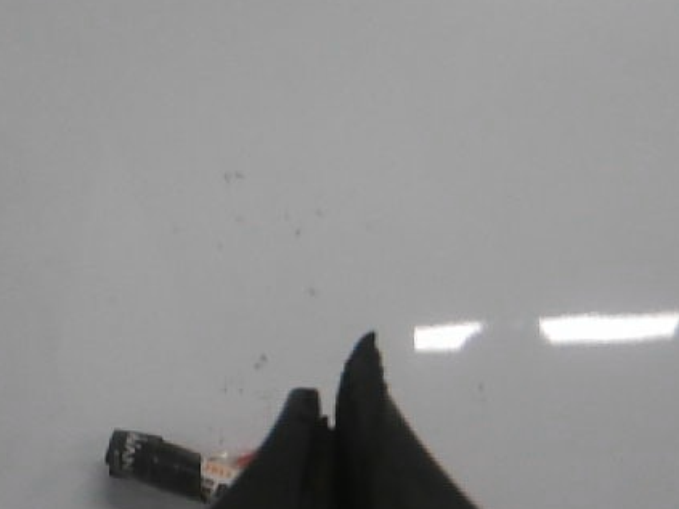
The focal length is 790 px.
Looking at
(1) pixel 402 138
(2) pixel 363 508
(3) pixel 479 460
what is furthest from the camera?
(1) pixel 402 138

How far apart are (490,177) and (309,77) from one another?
10.2 centimetres

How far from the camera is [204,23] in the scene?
0.402 metres

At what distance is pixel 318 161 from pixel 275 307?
7.5 centimetres

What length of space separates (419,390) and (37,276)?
0.190 m

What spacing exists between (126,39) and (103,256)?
0.112 meters

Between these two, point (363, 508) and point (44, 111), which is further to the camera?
point (44, 111)

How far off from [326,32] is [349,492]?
0.326 meters

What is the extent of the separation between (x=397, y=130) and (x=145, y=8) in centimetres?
14.4

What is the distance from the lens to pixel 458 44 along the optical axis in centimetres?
39.4

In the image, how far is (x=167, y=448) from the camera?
1.122 ft

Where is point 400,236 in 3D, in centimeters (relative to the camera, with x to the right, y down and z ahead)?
(2.9, -0.8, 37.6)

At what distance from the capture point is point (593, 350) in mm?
364

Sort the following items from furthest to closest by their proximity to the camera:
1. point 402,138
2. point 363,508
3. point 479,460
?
point 402,138 → point 479,460 → point 363,508

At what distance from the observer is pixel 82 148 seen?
0.391m

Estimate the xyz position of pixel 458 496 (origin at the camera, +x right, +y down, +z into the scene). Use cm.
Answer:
(1.3, 2.7, 8.9)

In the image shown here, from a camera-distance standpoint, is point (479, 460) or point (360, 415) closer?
point (360, 415)

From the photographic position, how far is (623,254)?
37.2 cm

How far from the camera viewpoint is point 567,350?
1.196 ft

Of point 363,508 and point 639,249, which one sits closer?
point 363,508

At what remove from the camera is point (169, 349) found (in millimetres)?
371

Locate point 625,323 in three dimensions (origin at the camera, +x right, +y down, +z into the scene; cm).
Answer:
(13.3, 3.2, 36.6)

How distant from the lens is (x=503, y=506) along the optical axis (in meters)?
0.353
